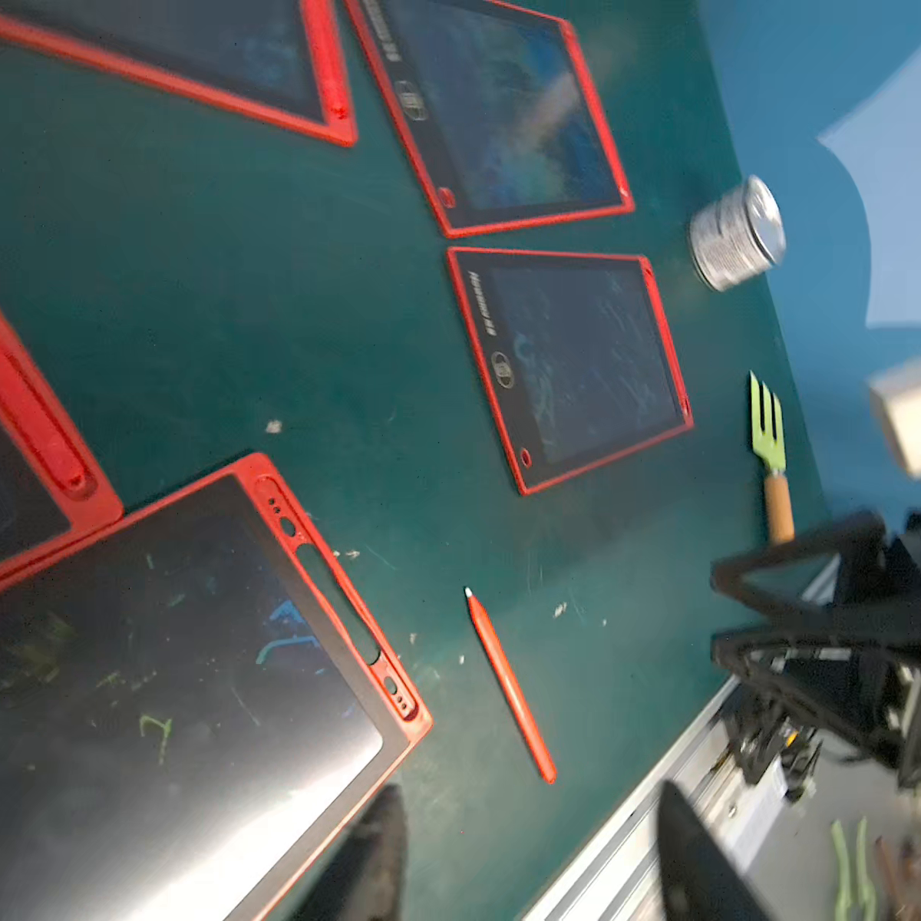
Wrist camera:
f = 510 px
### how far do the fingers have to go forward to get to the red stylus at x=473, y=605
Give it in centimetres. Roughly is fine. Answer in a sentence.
Along the tool axis, the red stylus at x=473, y=605 sits beyond the tool tip by 16 centimetres.

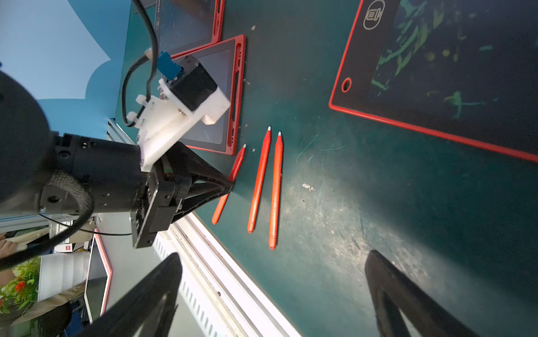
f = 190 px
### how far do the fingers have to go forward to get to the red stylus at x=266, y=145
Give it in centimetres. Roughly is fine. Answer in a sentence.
Along the tool axis, the red stylus at x=266, y=145 sits beyond the tool tip by 13 centimetres.

